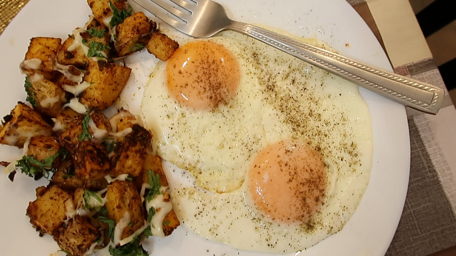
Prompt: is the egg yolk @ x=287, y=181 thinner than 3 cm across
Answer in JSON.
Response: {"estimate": false}

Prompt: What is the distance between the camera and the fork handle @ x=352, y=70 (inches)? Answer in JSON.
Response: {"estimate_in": 8.0}

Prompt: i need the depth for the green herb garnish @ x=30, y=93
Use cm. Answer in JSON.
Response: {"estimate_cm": 19.6}

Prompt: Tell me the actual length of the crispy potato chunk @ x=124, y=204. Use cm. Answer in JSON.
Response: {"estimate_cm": 2.7}

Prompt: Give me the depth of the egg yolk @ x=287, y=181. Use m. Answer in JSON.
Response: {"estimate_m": 0.201}

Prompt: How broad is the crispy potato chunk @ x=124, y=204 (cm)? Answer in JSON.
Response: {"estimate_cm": 1.7}

